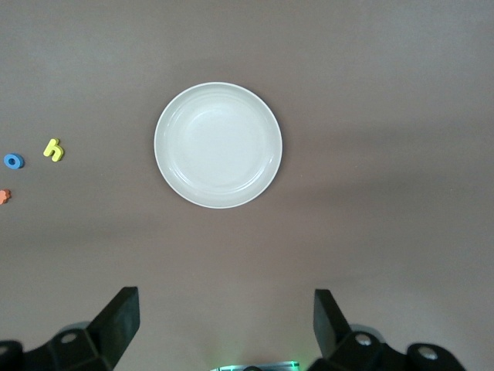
Q1. What distance is the beige plate seen at (219, 144) from the camera at?
A1. about 482 millimeters

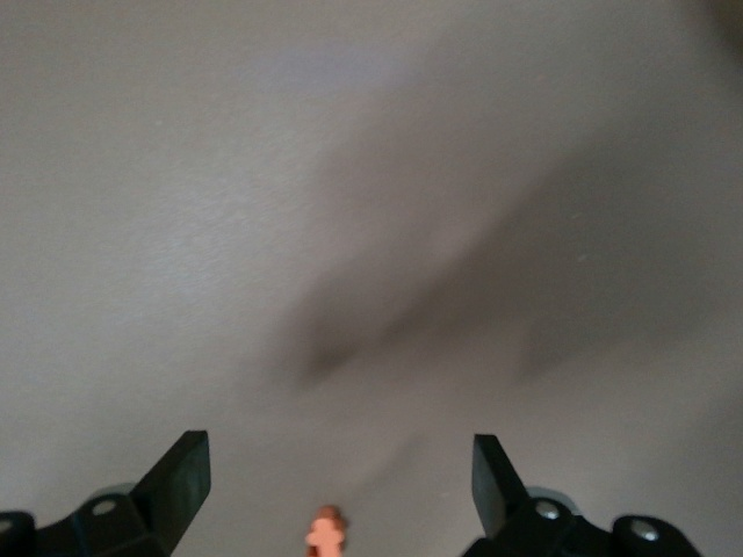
Q2. What distance is the blurred orange letter seen at (326, 534) from the camera at?
A2. about 209 millimeters

